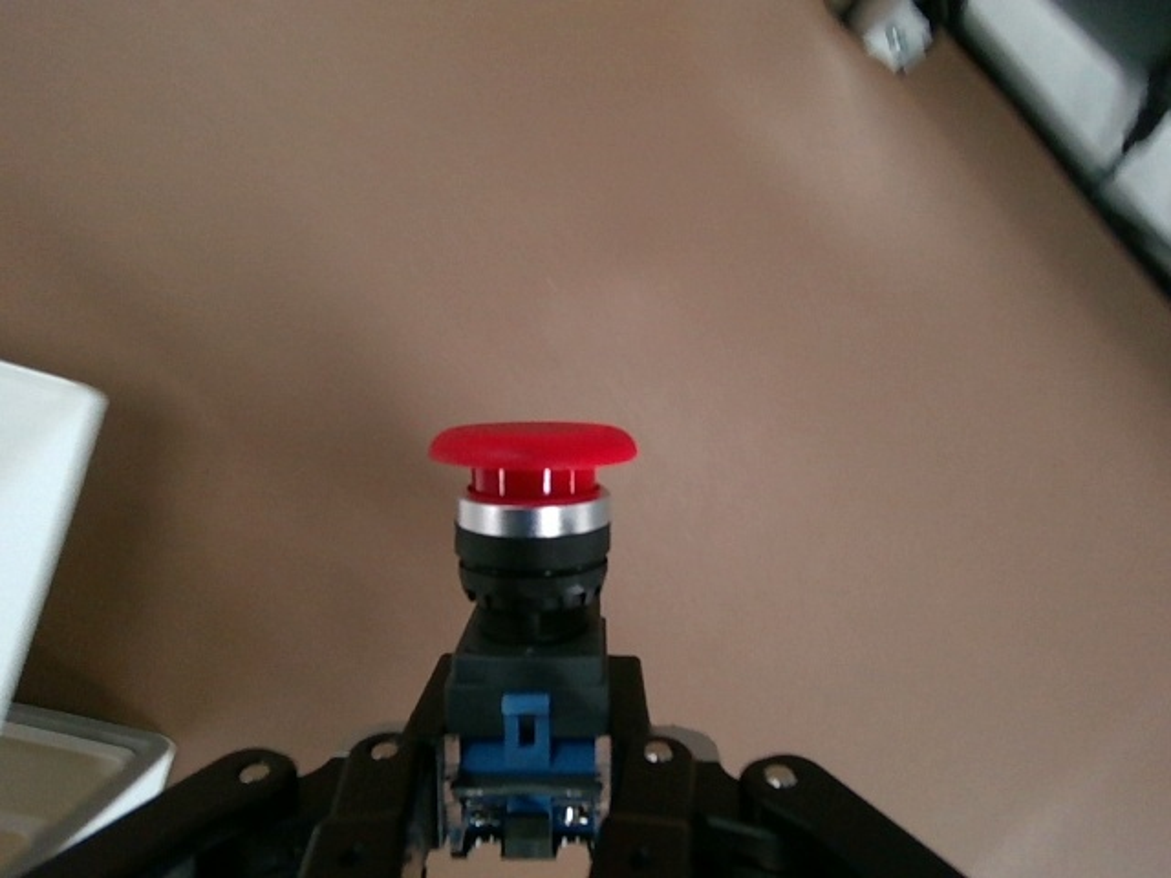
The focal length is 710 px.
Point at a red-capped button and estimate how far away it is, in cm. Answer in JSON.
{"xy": [526, 461], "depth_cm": 13.0}
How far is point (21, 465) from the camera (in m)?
0.26
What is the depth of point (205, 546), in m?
0.40
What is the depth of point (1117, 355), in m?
0.43
